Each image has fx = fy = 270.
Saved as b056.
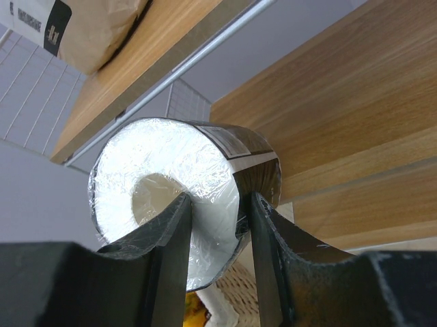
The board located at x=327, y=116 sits 25.1 cm from the camera.
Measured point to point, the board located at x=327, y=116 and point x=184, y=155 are 17.1 cm apart.
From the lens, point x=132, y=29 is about 20.7 cm away.
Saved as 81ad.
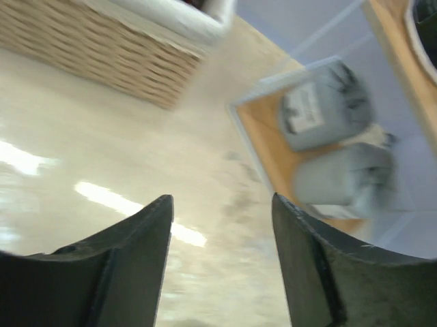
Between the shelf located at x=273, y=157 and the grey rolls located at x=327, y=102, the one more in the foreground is the grey rolls.
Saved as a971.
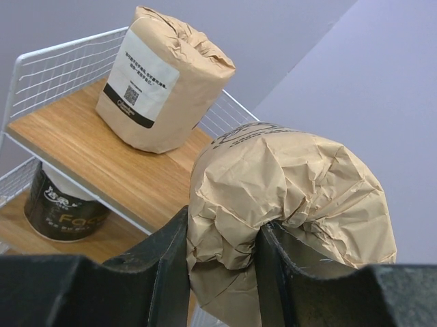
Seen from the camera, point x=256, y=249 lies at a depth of 11.7 cm.
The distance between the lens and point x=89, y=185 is 23.5 cm.
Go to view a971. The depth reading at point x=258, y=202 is 11.1 cm.
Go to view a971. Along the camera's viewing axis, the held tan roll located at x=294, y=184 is 11.5 cm out.
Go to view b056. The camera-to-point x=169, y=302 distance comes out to 8.0 cm.
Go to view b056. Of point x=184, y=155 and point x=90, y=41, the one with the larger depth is point x=90, y=41.
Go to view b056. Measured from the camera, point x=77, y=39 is 19.1 cm away.
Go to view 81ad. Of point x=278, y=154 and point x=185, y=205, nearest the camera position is point x=185, y=205.
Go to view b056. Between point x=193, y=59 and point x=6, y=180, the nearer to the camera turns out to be point x=193, y=59.
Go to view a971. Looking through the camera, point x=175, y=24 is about 26.2 cm away.
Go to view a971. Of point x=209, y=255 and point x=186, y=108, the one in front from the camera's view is point x=209, y=255.
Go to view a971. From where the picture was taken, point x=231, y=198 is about 11.4 cm away.
